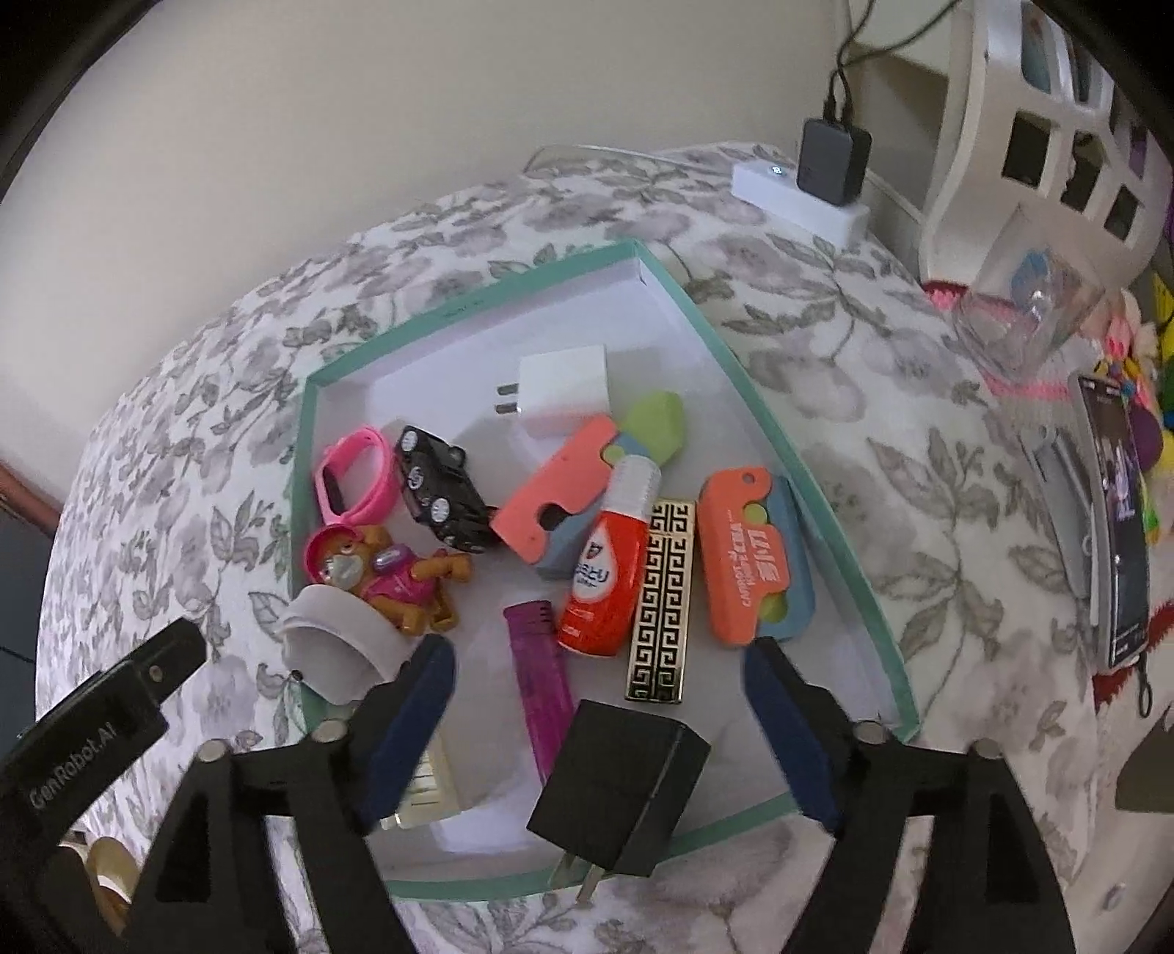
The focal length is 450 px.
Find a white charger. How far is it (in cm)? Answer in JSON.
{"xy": [564, 382], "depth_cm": 20.6}
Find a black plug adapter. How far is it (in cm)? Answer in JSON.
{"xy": [624, 792], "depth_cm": 11.8}
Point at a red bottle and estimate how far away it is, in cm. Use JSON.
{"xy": [609, 572], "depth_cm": 16.2}
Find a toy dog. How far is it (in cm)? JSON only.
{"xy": [397, 572], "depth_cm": 18.4}
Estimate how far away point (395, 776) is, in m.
0.068
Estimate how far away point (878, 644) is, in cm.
14.4
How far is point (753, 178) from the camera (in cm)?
28.4
